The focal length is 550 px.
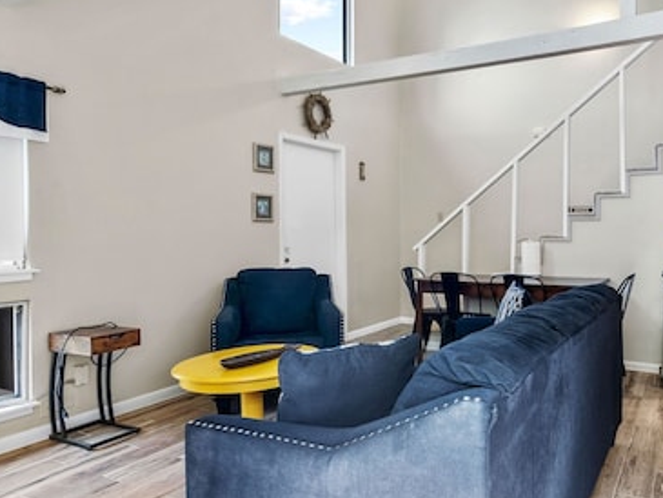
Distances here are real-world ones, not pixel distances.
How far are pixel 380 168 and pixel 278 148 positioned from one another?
5.50 ft

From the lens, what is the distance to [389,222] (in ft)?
21.4

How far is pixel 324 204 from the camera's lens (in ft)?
18.5

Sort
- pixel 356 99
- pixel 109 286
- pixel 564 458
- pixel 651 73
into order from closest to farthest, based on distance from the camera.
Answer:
1. pixel 564 458
2. pixel 109 286
3. pixel 651 73
4. pixel 356 99

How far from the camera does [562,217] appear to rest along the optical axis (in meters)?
5.18

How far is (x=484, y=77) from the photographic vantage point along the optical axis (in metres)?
5.98

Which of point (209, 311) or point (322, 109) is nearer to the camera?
point (209, 311)

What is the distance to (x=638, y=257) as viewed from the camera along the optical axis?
419 centimetres

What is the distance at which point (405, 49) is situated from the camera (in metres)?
6.56

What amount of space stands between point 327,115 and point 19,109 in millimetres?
2779

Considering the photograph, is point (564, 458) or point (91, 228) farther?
point (91, 228)

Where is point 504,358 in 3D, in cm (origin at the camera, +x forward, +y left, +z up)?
(139, -45, -29)

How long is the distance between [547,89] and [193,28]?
11.7 ft

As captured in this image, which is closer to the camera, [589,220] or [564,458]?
[564,458]

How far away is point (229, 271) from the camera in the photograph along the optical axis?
460cm

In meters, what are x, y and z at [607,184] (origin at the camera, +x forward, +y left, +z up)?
(4.91, -2.65, 0.62)

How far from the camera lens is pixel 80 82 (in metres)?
3.60

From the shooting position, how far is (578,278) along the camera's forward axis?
431cm

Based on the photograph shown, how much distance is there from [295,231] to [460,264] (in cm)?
182

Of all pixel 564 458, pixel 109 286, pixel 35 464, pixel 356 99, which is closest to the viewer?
pixel 564 458

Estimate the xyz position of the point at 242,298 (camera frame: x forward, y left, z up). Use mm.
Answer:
(4356, 638, -369)

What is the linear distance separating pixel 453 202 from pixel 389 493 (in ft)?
17.0

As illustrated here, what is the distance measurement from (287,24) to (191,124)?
1.55 metres
